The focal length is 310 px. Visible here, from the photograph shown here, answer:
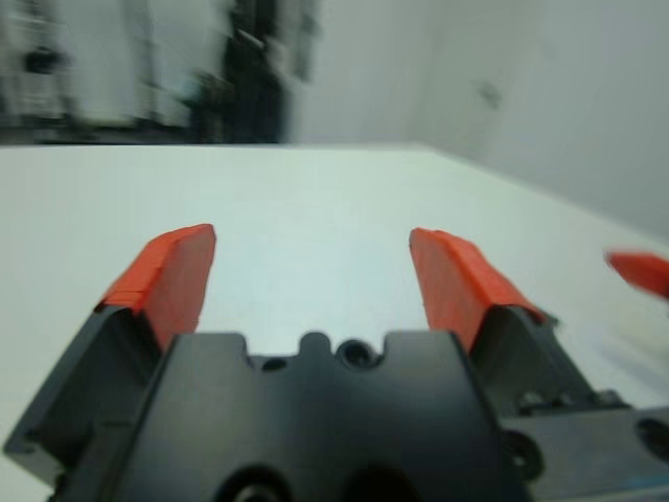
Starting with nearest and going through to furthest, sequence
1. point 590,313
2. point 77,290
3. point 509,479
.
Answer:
point 509,479
point 77,290
point 590,313

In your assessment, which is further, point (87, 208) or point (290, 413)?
point (87, 208)

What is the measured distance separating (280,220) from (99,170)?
253 millimetres

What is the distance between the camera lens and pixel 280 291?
0.269 m

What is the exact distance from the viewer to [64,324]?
0.664ft

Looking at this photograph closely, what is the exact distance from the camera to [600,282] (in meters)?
0.388

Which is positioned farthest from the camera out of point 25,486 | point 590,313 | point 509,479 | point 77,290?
point 590,313

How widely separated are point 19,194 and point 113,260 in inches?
7.05

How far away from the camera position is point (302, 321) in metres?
0.244

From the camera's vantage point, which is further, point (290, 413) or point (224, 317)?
point (224, 317)

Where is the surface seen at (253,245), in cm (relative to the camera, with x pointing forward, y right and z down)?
(32.2, -6.4, -1.9)

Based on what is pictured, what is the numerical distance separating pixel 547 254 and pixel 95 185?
0.591 metres

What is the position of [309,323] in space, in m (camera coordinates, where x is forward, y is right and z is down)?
(0.243, -0.005, 0.046)

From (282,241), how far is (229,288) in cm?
9.8

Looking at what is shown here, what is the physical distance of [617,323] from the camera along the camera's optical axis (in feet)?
1.044

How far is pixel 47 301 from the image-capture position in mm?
217

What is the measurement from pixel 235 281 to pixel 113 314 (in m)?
0.197

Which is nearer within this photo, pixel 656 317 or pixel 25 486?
pixel 25 486

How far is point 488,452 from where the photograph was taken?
42 millimetres

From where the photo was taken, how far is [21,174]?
370mm

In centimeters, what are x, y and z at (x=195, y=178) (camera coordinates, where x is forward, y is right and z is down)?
(43.7, -16.7, -11.9)

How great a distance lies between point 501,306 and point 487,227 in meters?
0.458

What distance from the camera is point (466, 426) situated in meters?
0.045
